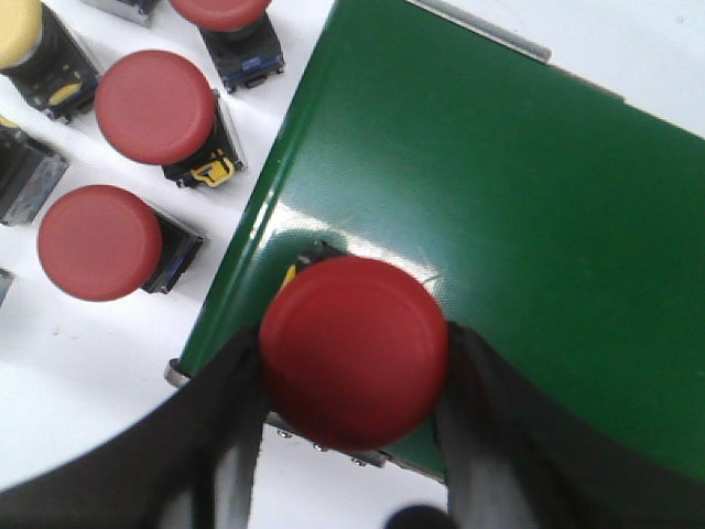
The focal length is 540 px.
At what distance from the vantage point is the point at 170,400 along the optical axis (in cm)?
8.8

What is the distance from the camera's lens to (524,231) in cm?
19.4

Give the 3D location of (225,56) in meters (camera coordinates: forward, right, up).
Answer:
(0.218, -0.051, 0.074)

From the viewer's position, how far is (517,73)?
0.195 meters

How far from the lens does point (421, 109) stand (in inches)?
7.54

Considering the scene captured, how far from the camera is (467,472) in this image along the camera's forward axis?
0.100 metres

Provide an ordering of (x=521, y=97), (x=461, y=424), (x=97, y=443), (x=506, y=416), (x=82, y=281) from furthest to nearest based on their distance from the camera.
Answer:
(x=97, y=443) > (x=521, y=97) > (x=82, y=281) > (x=461, y=424) > (x=506, y=416)

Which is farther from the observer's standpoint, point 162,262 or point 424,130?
point 162,262

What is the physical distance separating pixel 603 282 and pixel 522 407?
0.420 ft

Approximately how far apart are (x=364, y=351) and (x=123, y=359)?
0.576ft

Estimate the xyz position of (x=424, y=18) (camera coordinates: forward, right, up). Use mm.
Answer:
(192, 25, 78)

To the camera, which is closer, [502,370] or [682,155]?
[502,370]

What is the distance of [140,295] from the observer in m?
0.248

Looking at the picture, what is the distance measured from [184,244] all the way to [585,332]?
0.515 ft

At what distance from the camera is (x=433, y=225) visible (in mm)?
191

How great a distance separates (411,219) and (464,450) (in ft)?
0.326

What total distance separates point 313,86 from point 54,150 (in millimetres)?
135

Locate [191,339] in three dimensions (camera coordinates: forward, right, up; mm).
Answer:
(187, -56, -34)

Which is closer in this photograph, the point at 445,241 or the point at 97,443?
the point at 445,241

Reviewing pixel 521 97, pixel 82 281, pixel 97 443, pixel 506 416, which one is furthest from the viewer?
pixel 97 443

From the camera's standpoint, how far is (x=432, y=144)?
19.2 centimetres

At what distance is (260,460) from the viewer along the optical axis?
253 mm

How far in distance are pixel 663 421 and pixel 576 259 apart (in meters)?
0.067
